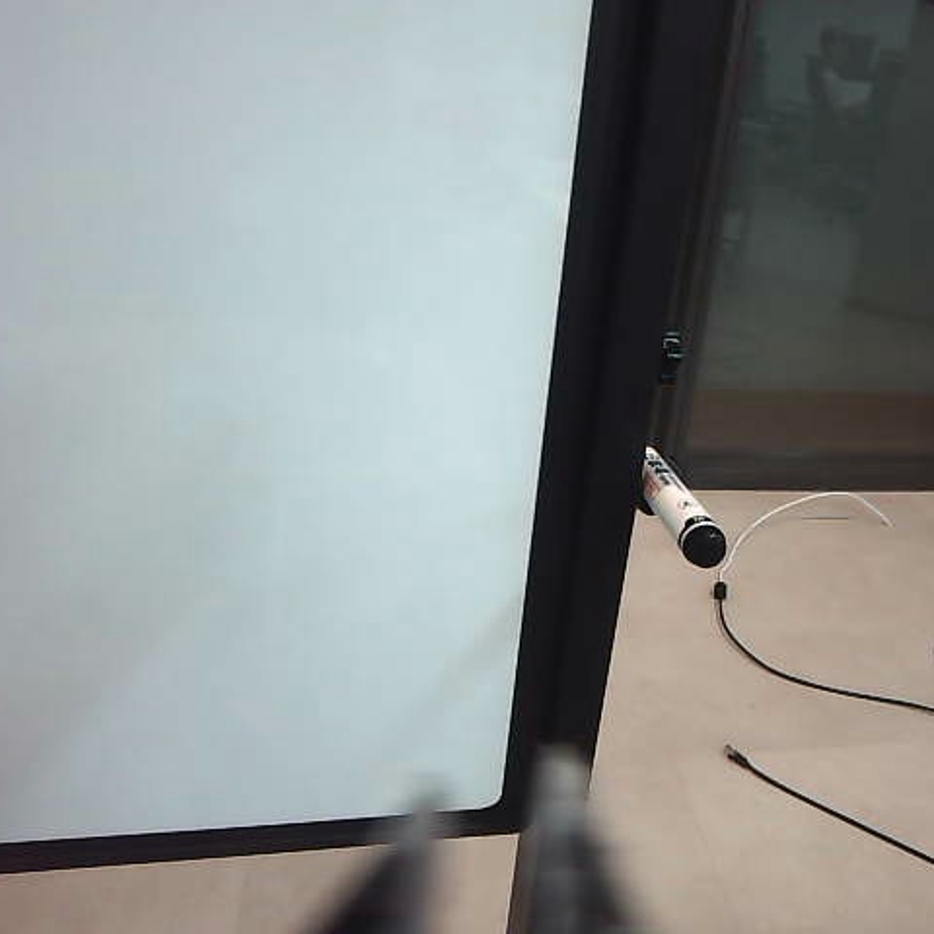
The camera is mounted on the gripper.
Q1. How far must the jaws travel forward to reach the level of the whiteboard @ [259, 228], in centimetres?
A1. 20.7 centimetres along the approach axis.

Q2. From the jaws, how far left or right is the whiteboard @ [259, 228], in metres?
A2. Roughly 0.094 metres left.

